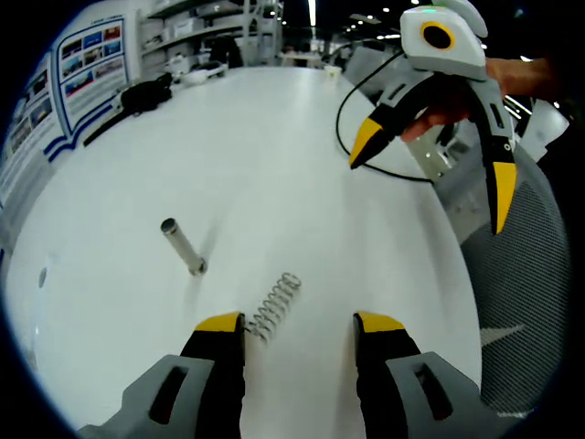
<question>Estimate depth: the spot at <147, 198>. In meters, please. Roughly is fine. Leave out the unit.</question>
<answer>0.19</answer>
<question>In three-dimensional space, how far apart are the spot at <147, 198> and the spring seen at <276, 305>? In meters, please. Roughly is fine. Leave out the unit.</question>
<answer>0.20</answer>
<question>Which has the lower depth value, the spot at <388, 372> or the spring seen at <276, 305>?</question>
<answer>spot at <388, 372></answer>
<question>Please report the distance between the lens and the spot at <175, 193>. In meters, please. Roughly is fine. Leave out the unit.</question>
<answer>0.19</answer>
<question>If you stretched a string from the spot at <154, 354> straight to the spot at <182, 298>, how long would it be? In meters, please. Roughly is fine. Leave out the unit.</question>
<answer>0.06</answer>
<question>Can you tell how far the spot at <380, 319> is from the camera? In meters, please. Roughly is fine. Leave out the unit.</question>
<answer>0.09</answer>
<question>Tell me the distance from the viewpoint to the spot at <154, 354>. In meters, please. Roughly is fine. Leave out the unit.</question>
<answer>0.09</answer>
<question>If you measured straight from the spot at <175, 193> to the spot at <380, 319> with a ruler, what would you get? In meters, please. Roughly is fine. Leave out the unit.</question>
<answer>0.23</answer>
